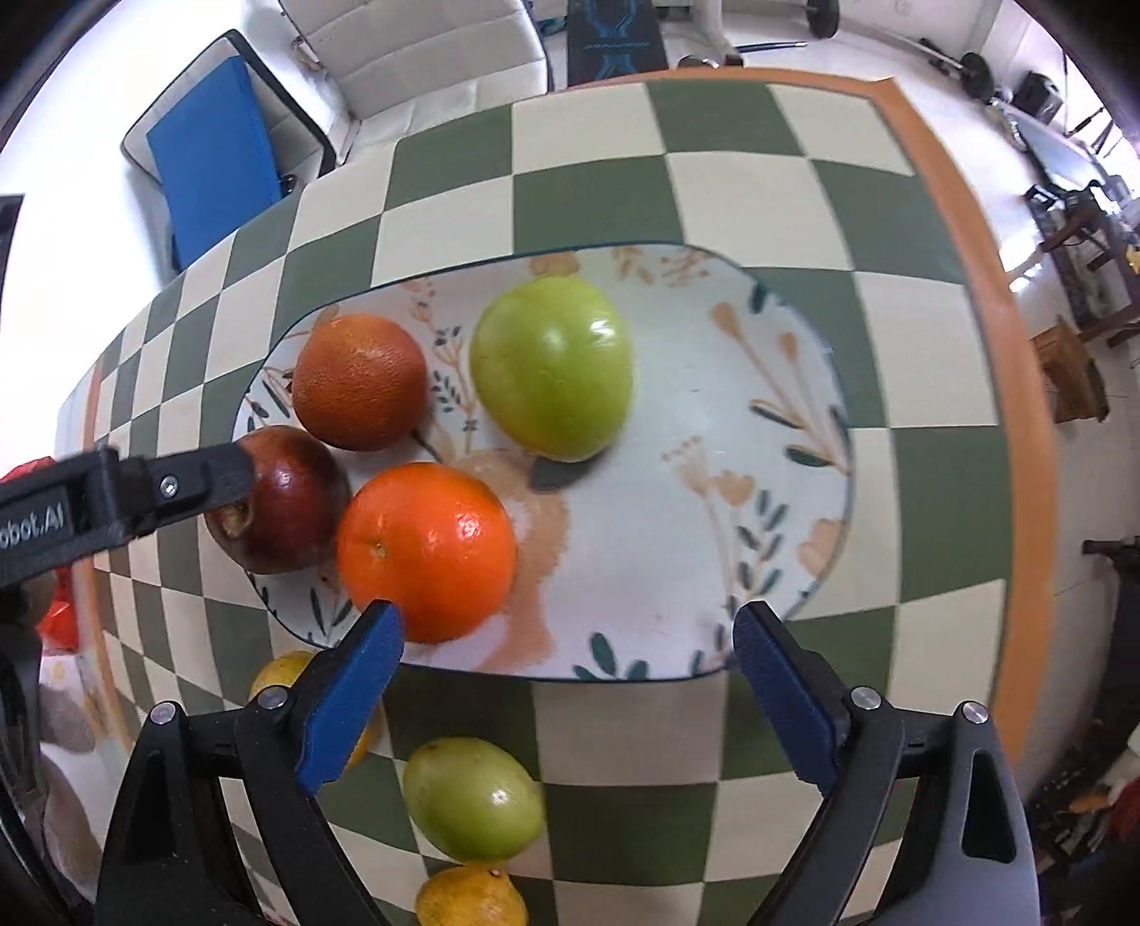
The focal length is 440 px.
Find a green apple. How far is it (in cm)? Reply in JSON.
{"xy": [552, 352], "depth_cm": 11.9}
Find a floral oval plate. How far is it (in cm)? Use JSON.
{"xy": [718, 499], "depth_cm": 15.2}
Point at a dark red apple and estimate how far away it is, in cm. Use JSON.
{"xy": [283, 528], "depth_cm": 13.6}
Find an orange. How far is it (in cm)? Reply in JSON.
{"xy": [425, 538], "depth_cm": 12.3}
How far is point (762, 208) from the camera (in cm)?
16.0
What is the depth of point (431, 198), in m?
0.19
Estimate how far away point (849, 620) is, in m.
0.15
